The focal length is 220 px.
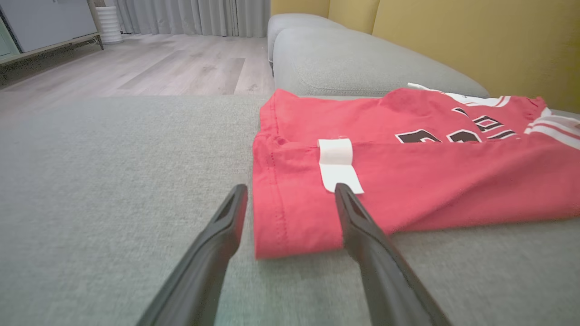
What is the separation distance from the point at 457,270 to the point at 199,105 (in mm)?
311

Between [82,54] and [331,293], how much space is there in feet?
9.810

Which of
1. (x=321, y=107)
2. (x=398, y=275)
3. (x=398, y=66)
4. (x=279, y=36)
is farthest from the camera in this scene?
(x=279, y=36)

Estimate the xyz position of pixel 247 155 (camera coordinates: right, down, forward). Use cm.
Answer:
(-3.8, -1.6, 19.8)

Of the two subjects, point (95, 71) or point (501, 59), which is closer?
point (501, 59)

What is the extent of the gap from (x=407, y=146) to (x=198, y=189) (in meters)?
0.176

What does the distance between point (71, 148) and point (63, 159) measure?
1.9 centimetres

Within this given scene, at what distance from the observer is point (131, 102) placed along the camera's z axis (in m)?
0.304

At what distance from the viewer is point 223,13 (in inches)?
114.72

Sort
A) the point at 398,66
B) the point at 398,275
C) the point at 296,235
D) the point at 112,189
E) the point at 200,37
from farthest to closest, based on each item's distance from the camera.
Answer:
the point at 200,37, the point at 398,66, the point at 112,189, the point at 296,235, the point at 398,275

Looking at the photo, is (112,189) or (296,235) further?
(112,189)

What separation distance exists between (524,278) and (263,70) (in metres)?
1.916

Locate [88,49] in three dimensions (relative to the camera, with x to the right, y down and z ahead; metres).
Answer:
(-2.097, -1.301, 2.181)

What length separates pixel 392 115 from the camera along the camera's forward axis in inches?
10.39

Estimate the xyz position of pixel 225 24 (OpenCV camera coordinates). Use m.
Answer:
(-0.887, -2.066, 2.997)

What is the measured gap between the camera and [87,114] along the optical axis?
0.267 m

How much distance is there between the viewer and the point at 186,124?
24.2 cm

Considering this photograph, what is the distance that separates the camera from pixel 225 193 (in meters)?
0.162

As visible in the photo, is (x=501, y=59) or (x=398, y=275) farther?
(x=501, y=59)

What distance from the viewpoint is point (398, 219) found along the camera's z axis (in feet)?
0.457

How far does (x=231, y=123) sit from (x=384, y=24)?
4.631 feet

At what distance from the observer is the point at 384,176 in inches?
6.77

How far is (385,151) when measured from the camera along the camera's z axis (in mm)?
191
